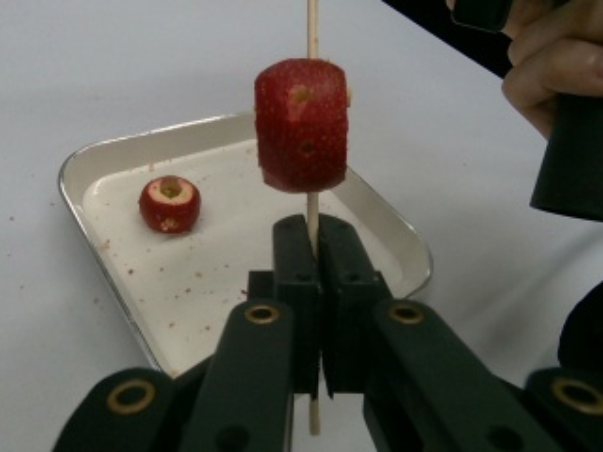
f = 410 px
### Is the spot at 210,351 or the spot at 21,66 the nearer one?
spot at 210,351

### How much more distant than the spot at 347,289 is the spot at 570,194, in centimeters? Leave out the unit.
5.5

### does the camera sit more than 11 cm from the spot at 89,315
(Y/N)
Y

